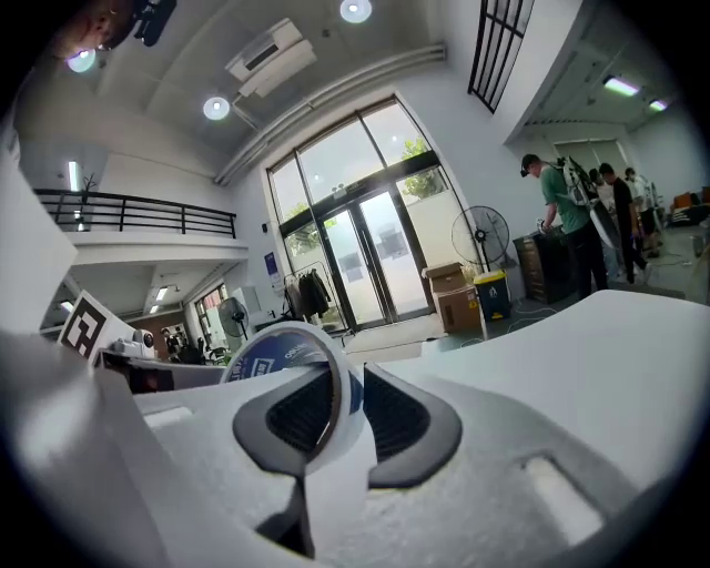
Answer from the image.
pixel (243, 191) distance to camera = 356.5 cm.
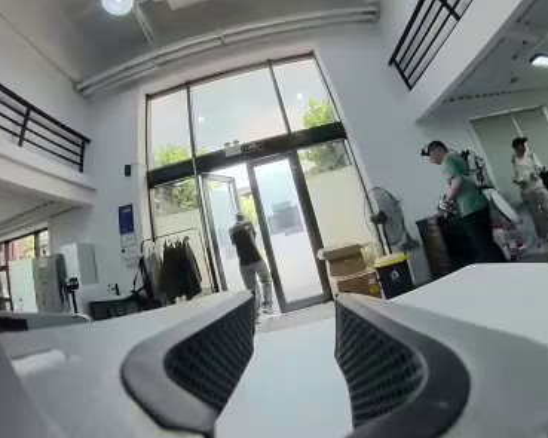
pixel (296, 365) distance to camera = 53.4 cm.
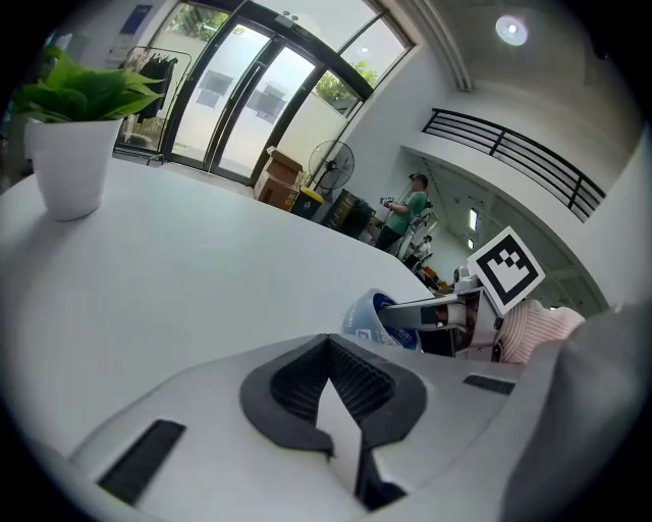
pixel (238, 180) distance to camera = 218.7 cm.
